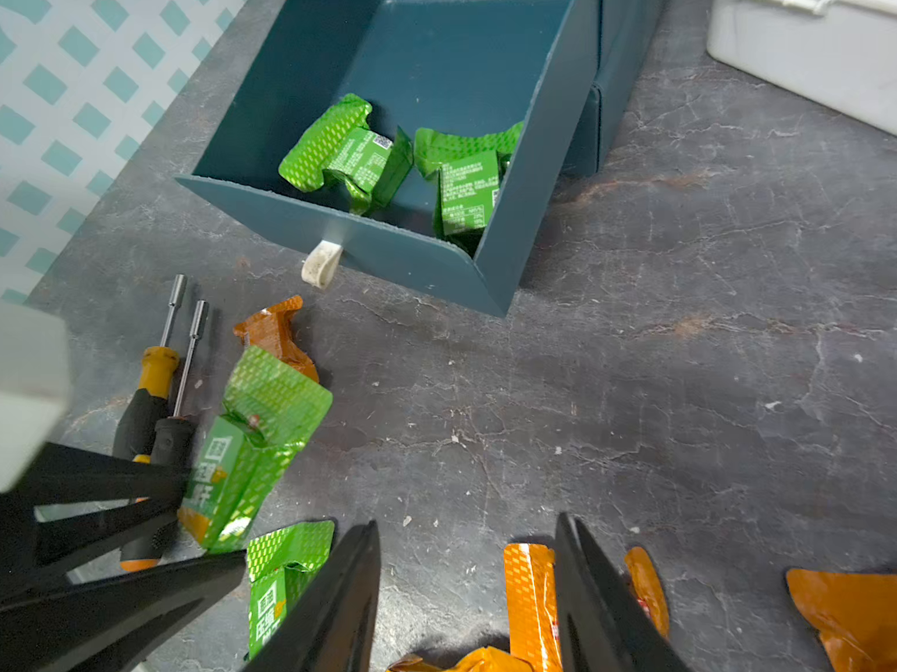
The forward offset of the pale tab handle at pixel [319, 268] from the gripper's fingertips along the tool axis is 12.6 centimeters.
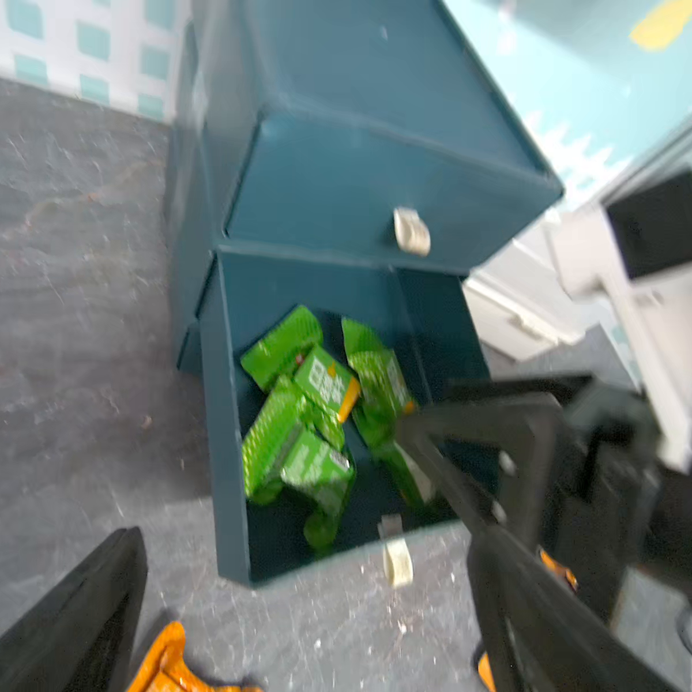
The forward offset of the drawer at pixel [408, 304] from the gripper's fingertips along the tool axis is 23.9 centimeters.
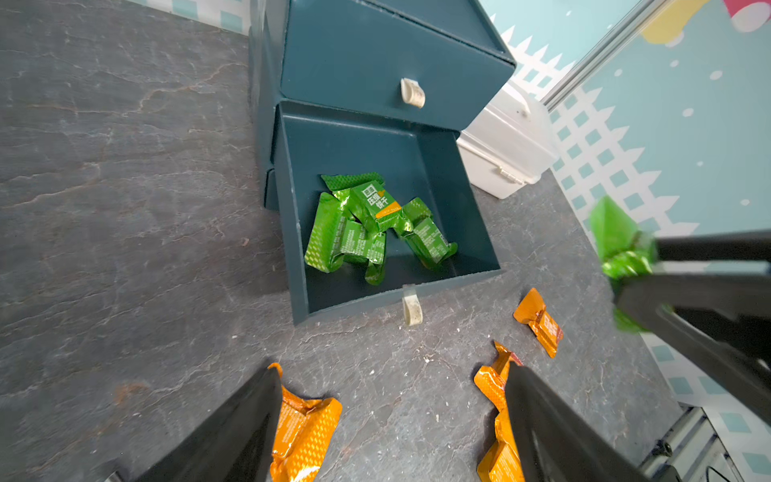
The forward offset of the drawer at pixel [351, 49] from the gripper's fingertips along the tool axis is 15.3 centimeters.
